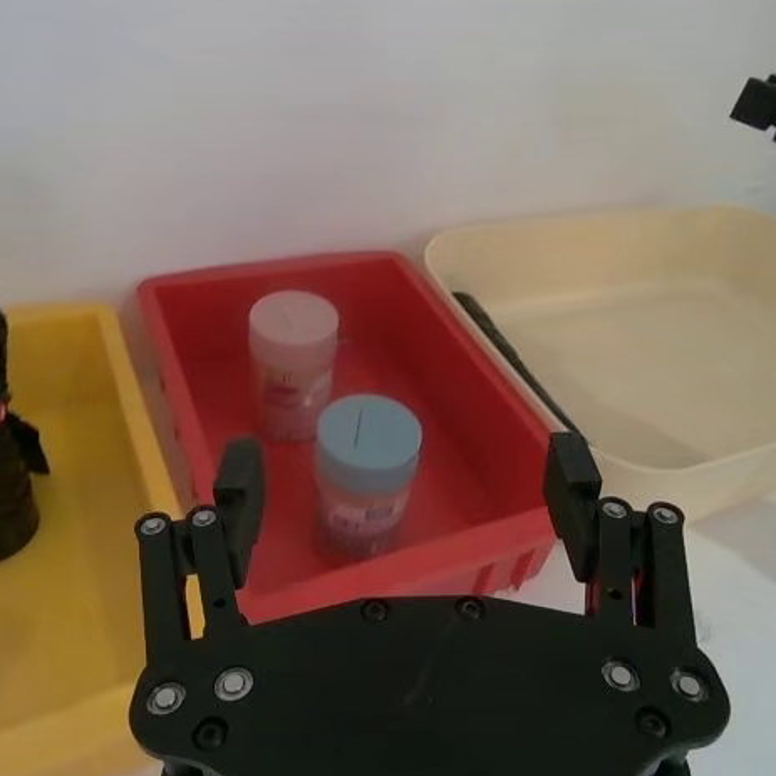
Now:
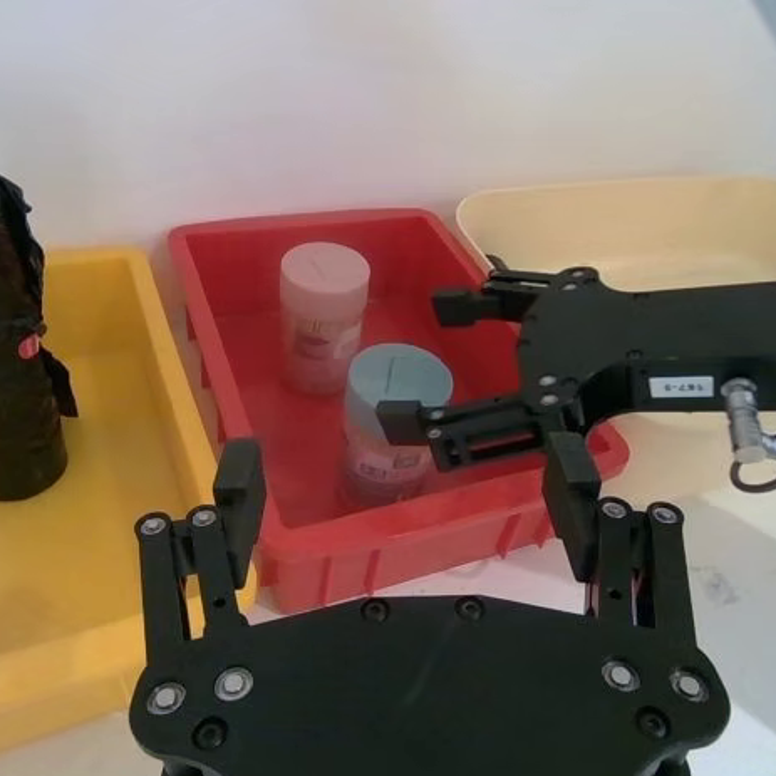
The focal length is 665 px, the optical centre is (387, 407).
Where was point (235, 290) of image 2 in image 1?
[206, 339]
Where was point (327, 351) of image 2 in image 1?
[298, 399]
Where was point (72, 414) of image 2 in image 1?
[44, 472]
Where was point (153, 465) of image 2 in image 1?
[126, 522]
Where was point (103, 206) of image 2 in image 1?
[70, 264]
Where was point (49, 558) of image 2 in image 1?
[20, 625]
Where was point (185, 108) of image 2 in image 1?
[149, 165]
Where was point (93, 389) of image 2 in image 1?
[64, 446]
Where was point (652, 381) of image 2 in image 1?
moved
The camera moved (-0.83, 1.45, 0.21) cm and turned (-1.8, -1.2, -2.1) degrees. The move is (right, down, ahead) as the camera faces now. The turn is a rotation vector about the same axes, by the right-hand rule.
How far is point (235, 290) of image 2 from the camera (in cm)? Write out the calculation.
In image 1: (206, 339)
Lens distortion: small
Corrected for the turn = (206, 339) rotated by (1.8, 1.2, 2.1) degrees = (223, 312)
Parallax in y = 312 − 290 = 22 px
Pixels from centre = 312 − 407 = -95 px
Depth = (focal length × move down − pixels from centre × move ahead) / parallax = (665 × 1.45 − (-95) × 0.21) / 22 = (964.25 − (-19.95)) / 22 = 984.2 / 22 = 44.7 cm
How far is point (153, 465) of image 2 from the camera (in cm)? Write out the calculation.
In image 1: (126, 522)
Lens distortion: small
Corrected for the turn = (126, 522) rotated by (1.8, 1.2, 2.1) degrees = (140, 491)
Parallax in y = 491 − 465 = 26 px
Pixels from centre = 491 − 407 = 84 px
Depth = (focal length × move down − pixels from centre × move ahead) / parallax = (665 × 1.45 − 84 × 0.21) / 26 = (964.25 − 17.64) / 26 = 946.61 / 26 = 36.4 cm
